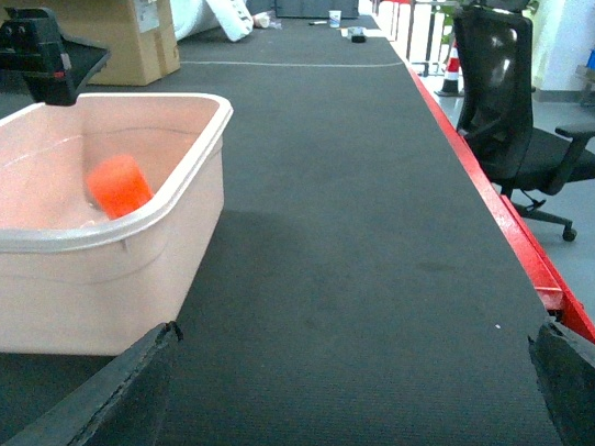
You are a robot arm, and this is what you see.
Tell me the distance between the camera and point (383, 118).
97.8 cm
How much distance separates the camera from the dark table at (373, 238)?
54.5 cm
Give me the depth of point (345, 439).
33.1 cm
